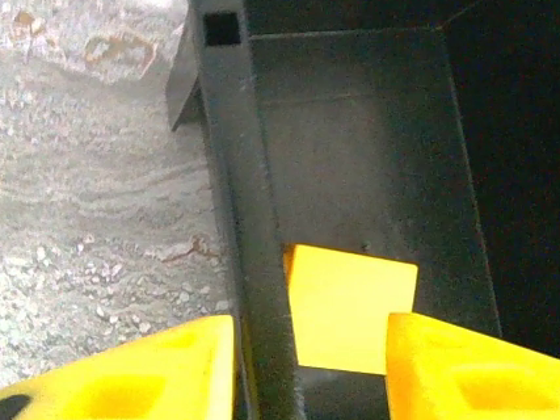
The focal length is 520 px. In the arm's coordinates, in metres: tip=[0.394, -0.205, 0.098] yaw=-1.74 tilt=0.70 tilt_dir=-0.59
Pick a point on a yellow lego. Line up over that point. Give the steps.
Yellow lego: pixel (353, 306)
Spot straight below the gripper: (307, 342)
Offset right in the image ≈ 0.029 m
Offset up in the image ≈ 0.001 m
Image right, in the arm's axes = (cos(yaw), sin(yaw)) = (cos(-1.74), sin(-1.74)) = (-0.168, -0.986)
Image up, in the arm's axes = (-sin(yaw), cos(yaw)) = (0.986, -0.168)
Move = offset right × image right + offset up × image up = 0.029 × (-0.168, -0.986) + 0.001 × (0.986, -0.168) = (-0.004, -0.029) m
New position = tip + move = (0.394, -0.205) + (-0.004, -0.029) = (0.390, -0.234) m
Length of the move = √((-0.004)² + (-0.029)²) = 0.029 m
Already lined up (within 0.02 m)? 0.029 ≥ 0.02, so no
